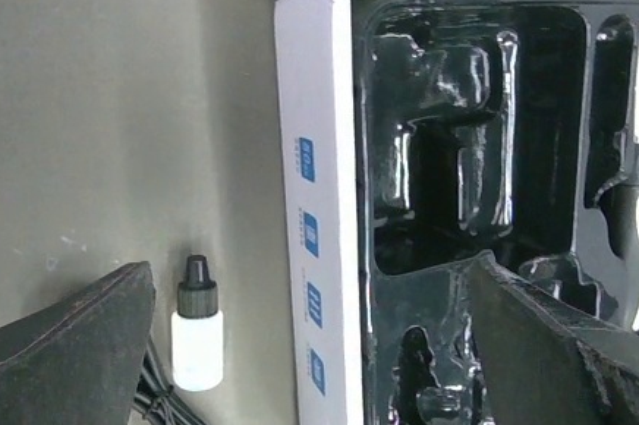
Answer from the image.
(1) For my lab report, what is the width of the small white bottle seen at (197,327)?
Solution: 2.0 cm.
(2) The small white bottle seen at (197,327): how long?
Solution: 5.6 cm.
